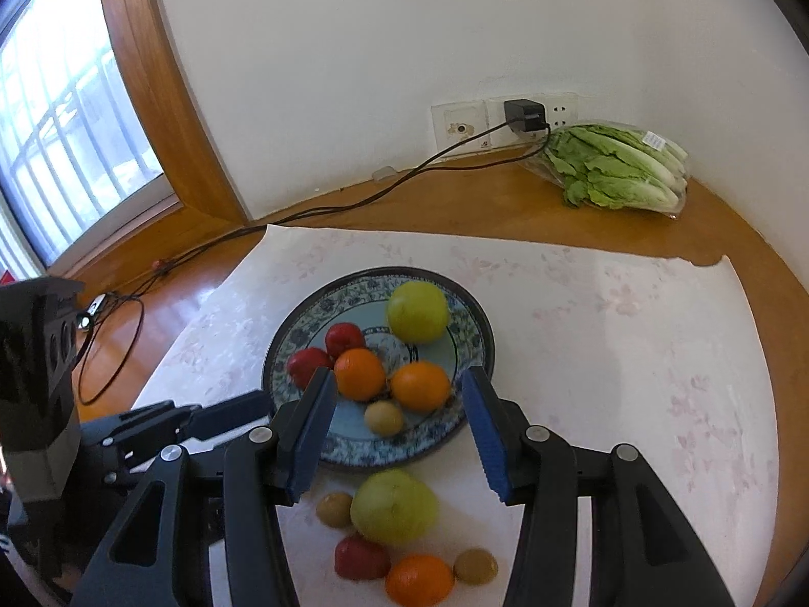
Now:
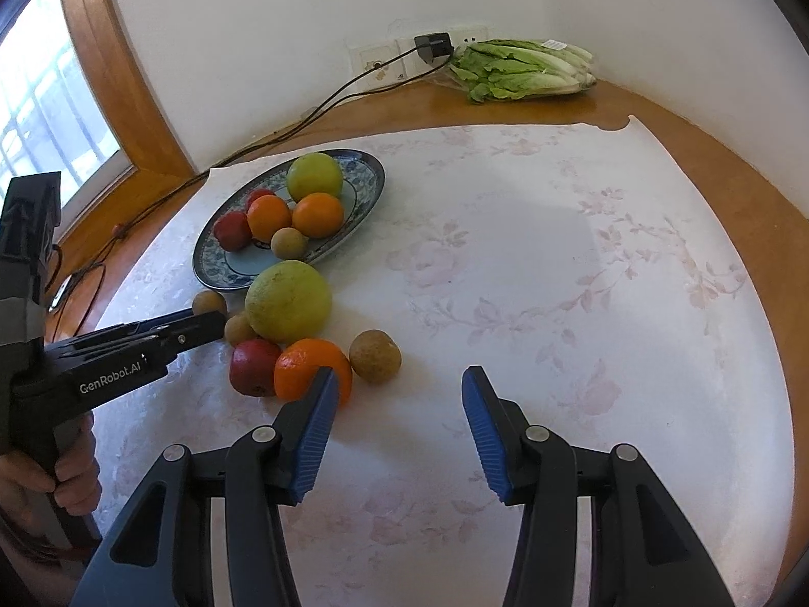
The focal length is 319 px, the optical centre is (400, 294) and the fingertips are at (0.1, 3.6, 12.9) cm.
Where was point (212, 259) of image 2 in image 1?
[284, 393]
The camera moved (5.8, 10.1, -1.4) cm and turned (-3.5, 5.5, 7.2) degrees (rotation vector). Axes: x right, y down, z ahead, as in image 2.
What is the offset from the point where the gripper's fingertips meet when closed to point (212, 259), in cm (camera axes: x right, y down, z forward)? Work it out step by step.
Match in image 1: (284, 393)
Lens distortion: too large to triangulate
Depth by eye ≈ 23.2 cm
Right of the camera ≈ -15.7 cm
Down from the camera ≈ -2.9 cm
Offset = (right, down, depth) - fingertips = (-15.7, -2.9, 23.2) - (0.1, 3.6, 12.9) = (-15.8, -6.5, 10.3) cm
Is that point where the fingertips would close? no
